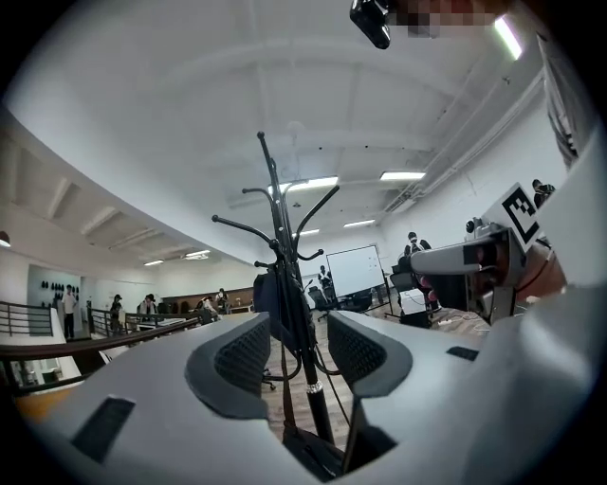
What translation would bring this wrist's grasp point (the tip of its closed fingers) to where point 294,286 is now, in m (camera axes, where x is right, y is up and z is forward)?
(-0.023, -0.051, 0.219)

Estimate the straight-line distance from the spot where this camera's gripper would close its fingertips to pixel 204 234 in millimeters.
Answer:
2614

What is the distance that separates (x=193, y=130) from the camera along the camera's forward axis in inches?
60.55

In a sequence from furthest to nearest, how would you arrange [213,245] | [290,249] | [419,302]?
[213,245]
[419,302]
[290,249]

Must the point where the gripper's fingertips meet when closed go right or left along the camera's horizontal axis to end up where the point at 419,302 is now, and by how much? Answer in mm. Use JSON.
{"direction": "right", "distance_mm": 1545}

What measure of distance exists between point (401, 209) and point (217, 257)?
7012 mm

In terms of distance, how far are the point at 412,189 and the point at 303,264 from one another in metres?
4.33

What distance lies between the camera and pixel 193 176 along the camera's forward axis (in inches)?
76.44

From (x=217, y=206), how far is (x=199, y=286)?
11.780 ft

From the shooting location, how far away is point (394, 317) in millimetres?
2538

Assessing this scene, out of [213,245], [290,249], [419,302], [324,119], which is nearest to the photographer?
[290,249]

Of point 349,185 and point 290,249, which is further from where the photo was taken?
point 349,185

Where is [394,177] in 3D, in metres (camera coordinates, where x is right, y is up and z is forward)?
(1.907, 1.339, 2.474)

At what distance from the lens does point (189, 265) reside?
4616 mm

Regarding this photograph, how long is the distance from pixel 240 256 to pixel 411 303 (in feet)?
12.36

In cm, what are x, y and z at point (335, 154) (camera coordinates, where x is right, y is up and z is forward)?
(72.8, 186.9, 270.5)

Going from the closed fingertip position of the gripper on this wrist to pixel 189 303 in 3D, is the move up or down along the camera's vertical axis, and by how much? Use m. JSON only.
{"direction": "down", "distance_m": 2.273}

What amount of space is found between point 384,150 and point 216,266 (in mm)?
6329

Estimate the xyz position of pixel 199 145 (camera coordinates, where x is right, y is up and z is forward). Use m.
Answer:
(-1.688, 1.629, 1.808)

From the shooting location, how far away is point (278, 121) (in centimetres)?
185.3

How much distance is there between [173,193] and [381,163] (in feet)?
14.09

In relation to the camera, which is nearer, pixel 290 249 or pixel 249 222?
pixel 290 249

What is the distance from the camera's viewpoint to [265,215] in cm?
419.4

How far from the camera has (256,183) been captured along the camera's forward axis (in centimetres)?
299.0

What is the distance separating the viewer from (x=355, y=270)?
9.343ft

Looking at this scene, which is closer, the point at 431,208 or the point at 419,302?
the point at 419,302

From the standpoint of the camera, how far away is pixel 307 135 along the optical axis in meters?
2.20
